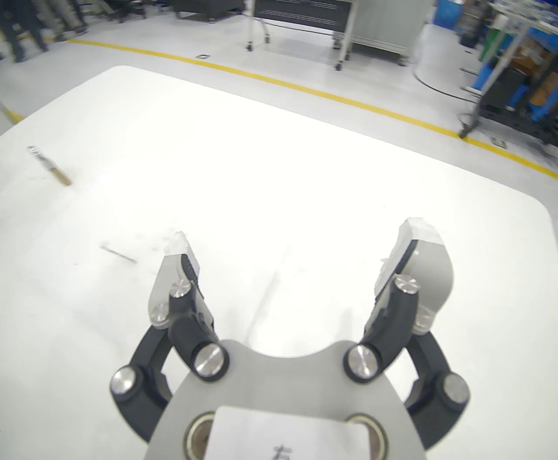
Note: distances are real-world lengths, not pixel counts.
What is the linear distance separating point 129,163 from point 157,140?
0.212 feet

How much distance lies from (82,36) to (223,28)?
7.447 ft

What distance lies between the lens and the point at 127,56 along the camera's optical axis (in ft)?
7.475

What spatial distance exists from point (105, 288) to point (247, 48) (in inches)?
121.67

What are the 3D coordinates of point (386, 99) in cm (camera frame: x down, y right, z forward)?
(-110.8, 98.5, 188.8)

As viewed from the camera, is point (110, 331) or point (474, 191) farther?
point (474, 191)

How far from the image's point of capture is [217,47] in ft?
8.117

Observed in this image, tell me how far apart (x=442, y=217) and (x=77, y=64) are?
370.4 centimetres

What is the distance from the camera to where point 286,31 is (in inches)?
115.88

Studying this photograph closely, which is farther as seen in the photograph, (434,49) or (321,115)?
(434,49)

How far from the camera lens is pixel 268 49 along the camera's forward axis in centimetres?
248.1

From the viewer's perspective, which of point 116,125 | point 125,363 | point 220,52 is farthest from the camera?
point 220,52

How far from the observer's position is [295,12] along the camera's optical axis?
1990mm

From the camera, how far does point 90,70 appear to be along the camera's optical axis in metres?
2.039

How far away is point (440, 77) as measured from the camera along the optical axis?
2313 millimetres

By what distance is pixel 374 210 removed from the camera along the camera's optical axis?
0.292 metres

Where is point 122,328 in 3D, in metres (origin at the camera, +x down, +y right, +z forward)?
(0.112, -0.162, 0.198)

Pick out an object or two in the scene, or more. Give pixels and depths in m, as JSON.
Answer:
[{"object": "key", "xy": [118, 254], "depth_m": 0.240}]
